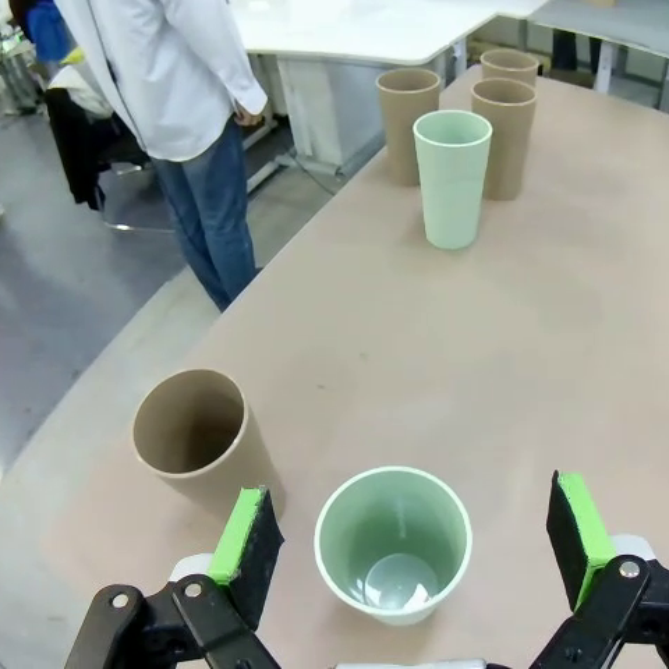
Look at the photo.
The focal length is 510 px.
If the tan cup @ [509, 63] is to end up where the mint cup @ [392, 542] is now, must it go left or right in the camera view? Format: JSON
=> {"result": "left"}
If the tan cup @ [509, 63] were moved slightly leftward in the frame, would it get farther from the mint cup @ [392, 542] in the image? Format: JSON
=> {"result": "no"}
If you crop this photo from the bottom edge upward, is the mint cup @ [392, 542] the last of the two to be cut away, compared with the brown cup @ [407, 91]? Format: JSON
=> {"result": "no"}
